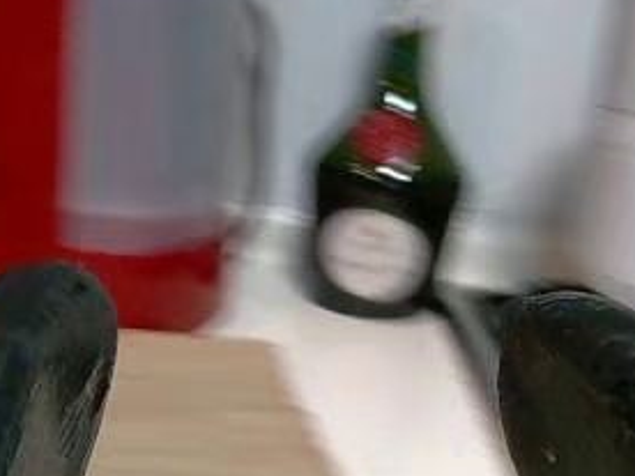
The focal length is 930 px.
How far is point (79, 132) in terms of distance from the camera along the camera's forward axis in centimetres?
44.0

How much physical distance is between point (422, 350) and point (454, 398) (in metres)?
0.066

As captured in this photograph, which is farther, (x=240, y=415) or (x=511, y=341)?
(x=240, y=415)

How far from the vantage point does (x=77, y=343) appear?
0.285 feet

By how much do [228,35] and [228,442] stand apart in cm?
21.7

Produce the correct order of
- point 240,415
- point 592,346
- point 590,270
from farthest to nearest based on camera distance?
point 590,270
point 240,415
point 592,346

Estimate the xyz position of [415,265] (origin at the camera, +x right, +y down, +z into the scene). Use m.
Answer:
(0.057, 0.016, 0.564)

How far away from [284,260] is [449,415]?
236 millimetres

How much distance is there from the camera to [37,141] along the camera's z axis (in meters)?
0.438

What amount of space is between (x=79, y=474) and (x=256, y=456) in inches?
10.89

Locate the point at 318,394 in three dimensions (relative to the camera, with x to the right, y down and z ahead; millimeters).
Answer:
(0, 74, 445)

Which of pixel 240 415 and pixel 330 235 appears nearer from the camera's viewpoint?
pixel 240 415

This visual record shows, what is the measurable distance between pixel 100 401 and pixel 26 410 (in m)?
0.033

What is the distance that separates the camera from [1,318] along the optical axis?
78 millimetres

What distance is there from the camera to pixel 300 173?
2.170ft

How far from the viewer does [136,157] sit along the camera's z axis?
45.2 cm

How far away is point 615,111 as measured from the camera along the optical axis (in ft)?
1.596

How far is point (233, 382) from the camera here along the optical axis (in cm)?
43.2

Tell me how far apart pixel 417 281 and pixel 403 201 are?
51 millimetres

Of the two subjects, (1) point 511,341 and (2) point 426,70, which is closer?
(1) point 511,341

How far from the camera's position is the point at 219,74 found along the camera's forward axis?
0.478 metres

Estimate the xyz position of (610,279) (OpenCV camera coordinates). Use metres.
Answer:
(0.146, 0.020, 0.483)

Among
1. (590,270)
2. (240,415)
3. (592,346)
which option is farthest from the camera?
(590,270)
